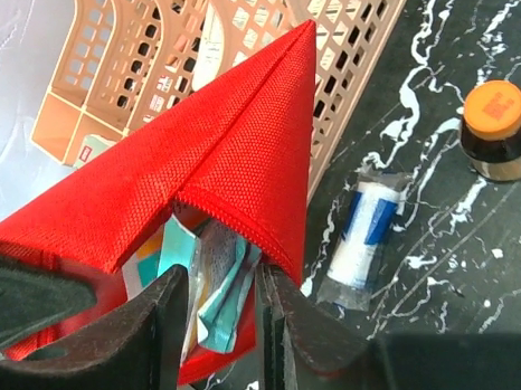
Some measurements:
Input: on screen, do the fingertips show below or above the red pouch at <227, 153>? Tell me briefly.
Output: The fingertips appear below the red pouch at <227, 153> in the image.
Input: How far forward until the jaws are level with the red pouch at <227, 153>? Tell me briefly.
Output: 1.1 in from the fingertips.
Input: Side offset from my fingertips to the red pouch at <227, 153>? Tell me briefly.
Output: 0.1 in right, more or less.
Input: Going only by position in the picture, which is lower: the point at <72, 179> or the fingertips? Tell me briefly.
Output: In the picture, the fingertips appear lower than the point at <72, 179>.
